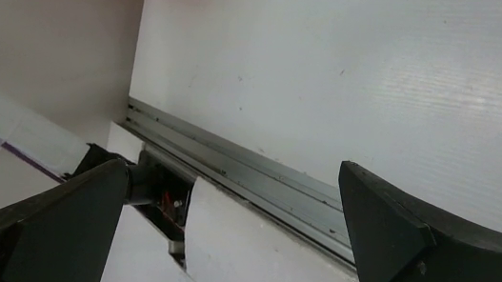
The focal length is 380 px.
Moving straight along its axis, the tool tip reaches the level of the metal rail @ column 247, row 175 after 17 cm.
